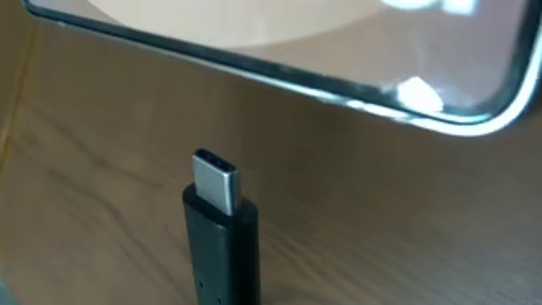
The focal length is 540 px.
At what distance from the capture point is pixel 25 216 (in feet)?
2.432

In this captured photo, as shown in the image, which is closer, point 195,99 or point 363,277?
point 363,277

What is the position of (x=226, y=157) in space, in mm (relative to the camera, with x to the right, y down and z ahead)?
(-40, 4, 464)

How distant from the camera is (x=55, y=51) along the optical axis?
0.747m

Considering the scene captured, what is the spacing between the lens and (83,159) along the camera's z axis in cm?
64.4

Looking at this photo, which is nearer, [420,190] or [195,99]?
[420,190]

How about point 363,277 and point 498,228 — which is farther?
point 363,277

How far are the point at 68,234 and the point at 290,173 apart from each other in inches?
14.43

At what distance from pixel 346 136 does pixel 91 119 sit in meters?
0.381

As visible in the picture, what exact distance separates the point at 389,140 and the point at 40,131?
562 mm

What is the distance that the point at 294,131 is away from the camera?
416mm

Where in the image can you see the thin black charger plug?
(223,239)

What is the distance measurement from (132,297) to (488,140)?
14.71 inches

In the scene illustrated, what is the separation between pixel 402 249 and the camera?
0.341 m

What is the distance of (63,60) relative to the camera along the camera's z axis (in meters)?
0.720

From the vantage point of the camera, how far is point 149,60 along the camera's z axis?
0.569 m

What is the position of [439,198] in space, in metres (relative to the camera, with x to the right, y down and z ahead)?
(0.099, 0.028, 0.331)

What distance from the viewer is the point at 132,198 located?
55.6cm
